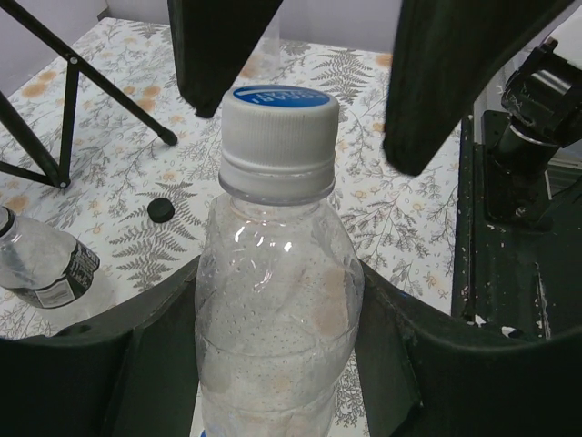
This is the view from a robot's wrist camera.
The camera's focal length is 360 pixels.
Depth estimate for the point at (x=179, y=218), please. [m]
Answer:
0.422 m
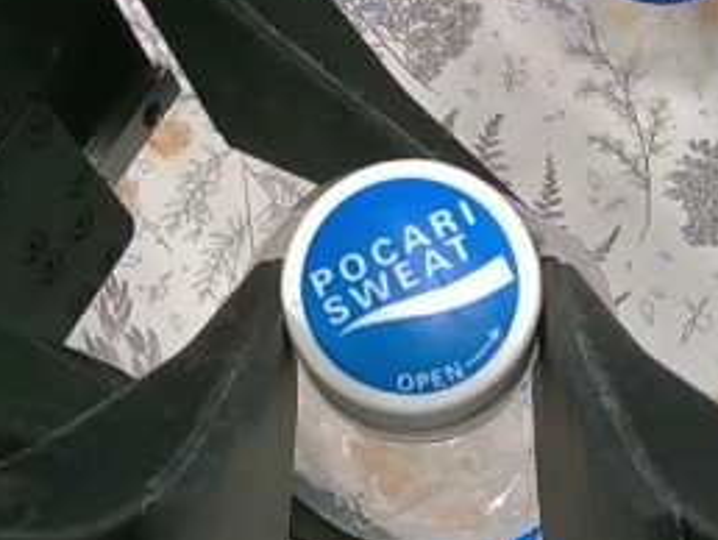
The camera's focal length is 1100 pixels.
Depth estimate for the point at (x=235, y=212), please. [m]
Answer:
0.480 m
